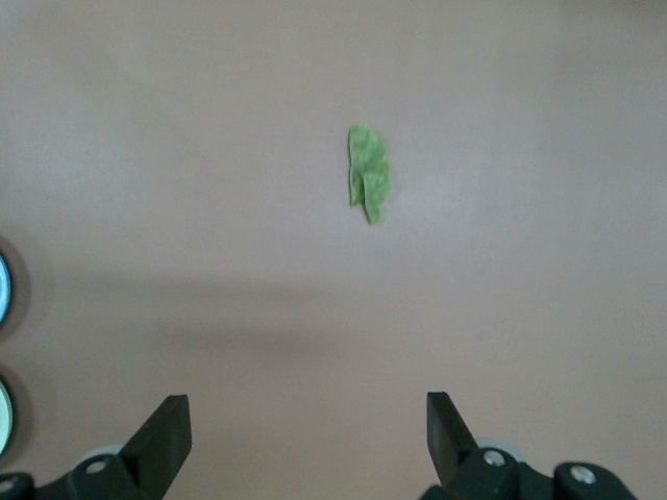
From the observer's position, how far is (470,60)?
59.4 centimetres

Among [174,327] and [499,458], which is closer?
[499,458]

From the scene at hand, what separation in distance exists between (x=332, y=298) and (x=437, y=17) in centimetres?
44.6

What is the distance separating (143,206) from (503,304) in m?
0.57

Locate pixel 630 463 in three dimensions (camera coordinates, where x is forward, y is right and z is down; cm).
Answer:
(61.5, 45.2, 32.5)

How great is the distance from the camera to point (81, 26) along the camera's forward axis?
60.2 centimetres

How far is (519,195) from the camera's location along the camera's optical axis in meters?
0.60

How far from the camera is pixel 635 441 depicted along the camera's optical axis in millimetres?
613

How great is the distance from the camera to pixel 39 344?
0.62m

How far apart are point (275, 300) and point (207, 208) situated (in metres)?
0.17

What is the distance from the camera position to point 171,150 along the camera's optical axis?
1.992 ft

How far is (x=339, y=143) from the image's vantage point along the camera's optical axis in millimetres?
603

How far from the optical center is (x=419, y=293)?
610 millimetres

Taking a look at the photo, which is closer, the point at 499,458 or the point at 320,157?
the point at 499,458

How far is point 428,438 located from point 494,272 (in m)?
0.51

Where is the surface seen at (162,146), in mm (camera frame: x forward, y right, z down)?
(607, -263, -160)

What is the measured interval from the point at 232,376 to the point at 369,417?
21.9 cm

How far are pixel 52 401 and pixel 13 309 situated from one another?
0.511 ft

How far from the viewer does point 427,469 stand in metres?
0.62

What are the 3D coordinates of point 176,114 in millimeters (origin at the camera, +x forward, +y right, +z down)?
(605, -240, -208)
